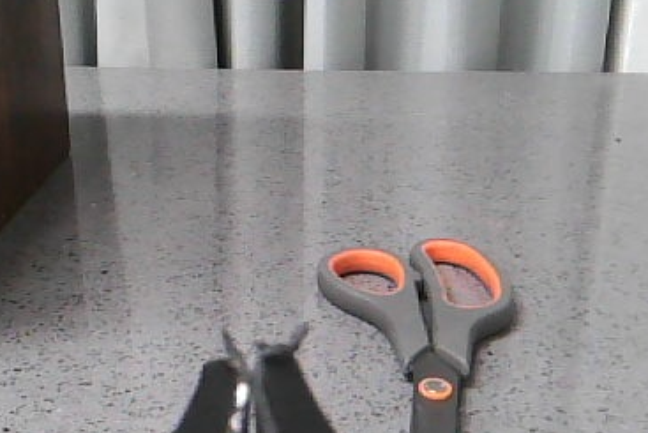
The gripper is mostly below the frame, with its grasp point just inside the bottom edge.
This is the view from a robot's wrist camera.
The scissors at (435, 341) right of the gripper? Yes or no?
Yes
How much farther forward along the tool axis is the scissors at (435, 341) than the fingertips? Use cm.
Around 17.1 cm
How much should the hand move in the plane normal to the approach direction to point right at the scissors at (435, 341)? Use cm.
Right: 6.9 cm / down: 9.1 cm
